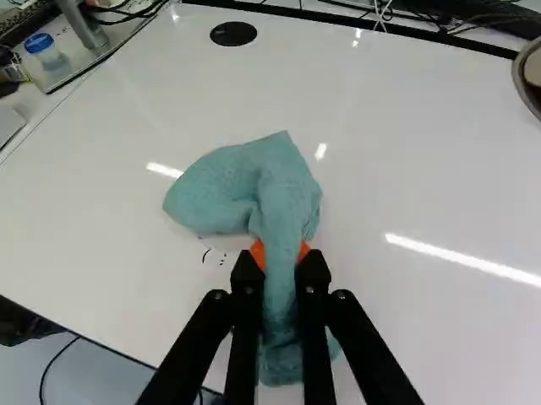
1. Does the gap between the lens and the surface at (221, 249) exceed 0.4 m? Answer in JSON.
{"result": false}
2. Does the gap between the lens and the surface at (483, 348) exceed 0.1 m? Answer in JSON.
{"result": true}
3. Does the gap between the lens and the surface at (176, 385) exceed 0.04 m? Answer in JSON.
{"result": true}
